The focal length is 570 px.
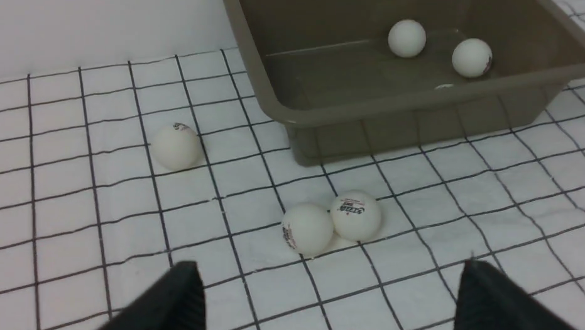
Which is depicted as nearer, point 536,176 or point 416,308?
point 416,308

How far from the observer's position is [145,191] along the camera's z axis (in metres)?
0.468

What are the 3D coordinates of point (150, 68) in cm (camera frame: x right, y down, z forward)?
(-14.3, -9.7, 58.0)

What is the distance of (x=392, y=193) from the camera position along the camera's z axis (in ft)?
1.598

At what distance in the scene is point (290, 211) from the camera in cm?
42.2

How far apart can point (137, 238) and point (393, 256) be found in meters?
0.195

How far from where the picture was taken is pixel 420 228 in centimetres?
46.0

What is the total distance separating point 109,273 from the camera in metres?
0.412

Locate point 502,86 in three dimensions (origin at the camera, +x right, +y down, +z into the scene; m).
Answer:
(0.168, -0.063, 0.448)

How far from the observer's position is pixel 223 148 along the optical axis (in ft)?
1.665

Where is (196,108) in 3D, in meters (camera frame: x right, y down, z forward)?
(-0.091, -0.054, 0.545)

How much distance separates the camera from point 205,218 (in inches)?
17.78

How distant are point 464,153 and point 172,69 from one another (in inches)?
11.83

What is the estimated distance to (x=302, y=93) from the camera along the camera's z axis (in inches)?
22.13

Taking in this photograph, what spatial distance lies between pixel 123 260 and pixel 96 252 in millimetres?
22

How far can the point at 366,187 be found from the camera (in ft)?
1.599

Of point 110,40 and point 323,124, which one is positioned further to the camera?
point 110,40

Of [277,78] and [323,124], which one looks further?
[277,78]

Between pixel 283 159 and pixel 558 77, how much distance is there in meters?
0.242

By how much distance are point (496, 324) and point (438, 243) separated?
0.365 metres

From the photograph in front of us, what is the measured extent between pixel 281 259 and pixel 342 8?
10.98 inches
